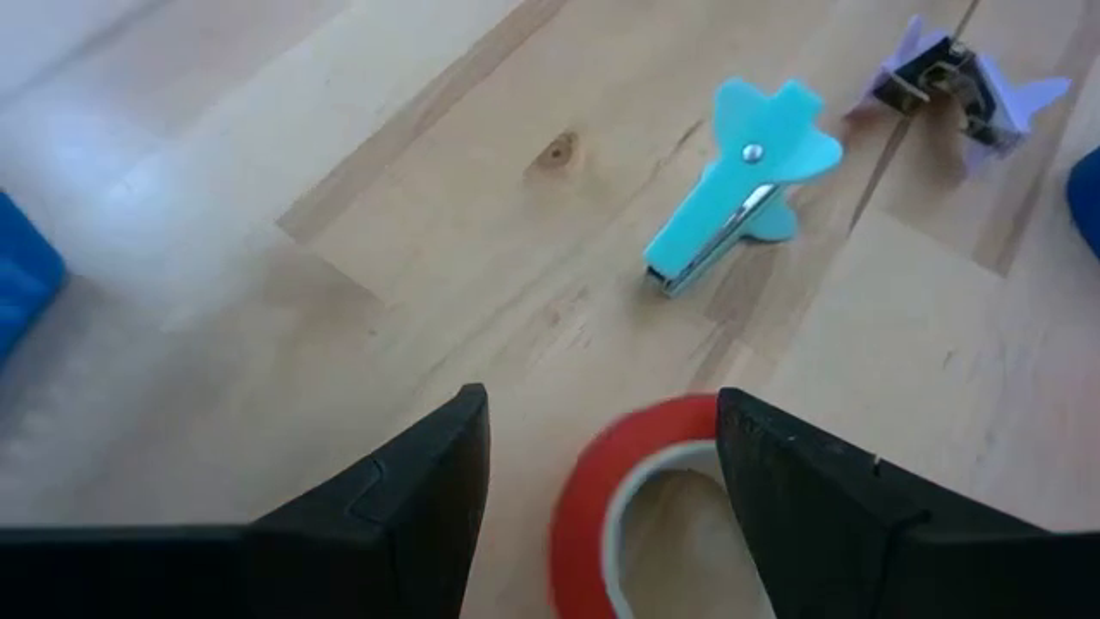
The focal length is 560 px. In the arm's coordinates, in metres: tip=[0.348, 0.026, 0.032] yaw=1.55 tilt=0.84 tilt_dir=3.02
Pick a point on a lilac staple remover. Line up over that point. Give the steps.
Lilac staple remover: at (956, 83)
Spot straight below the gripper: (580, 452)
Gap right in the picture ≈ 0.120 m
Gap up in the picture ≈ 0.114 m
Picture right, in the arm's axes = (cos(yaw), sin(yaw)) = (cos(1.55), sin(1.55)) = (0.021, 1.000)
Picture up, in the arm's axes = (-sin(yaw), cos(yaw)) = (-1.000, 0.021)
Move = gap right × picture right + gap up × picture up = 0.120 × (0.021, 1.000) + 0.114 × (-1.000, 0.021) = (-0.111, 0.122) m
Goal = tip + move = (0.348, 0.026) + (-0.111, 0.122) = (0.237, 0.148) m
Length of the move = √((-0.111)² + 0.122²) = 0.165 m
Lined up already (within 0.02 m)? 0.165 ≥ 0.02, so no
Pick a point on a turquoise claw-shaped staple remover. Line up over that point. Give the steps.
Turquoise claw-shaped staple remover: at (736, 186)
Spot straight below the gripper: (580, 452)
Gap right in the picture ≈ 0.035 m
Gap up in the picture ≈ 0.057 m
Picture right, in the arm's axes = (cos(yaw), sin(yaw)) = (cos(1.55), sin(1.55)) = (0.021, 1.000)
Picture up, in the arm's axes = (-sin(yaw), cos(yaw)) = (-1.000, 0.021)
Move = gap right × picture right + gap up × picture up = 0.035 × (0.021, 1.000) + 0.057 × (-1.000, 0.021) = (-0.056, 0.036) m
Goal = tip + move = (0.348, 0.026) + (-0.056, 0.036) = (0.292, 0.062) m
Length of the move = √((-0.056)² + 0.036²) = 0.067 m
Lined up already (within 0.02 m)? 0.067 ≥ 0.02, so no
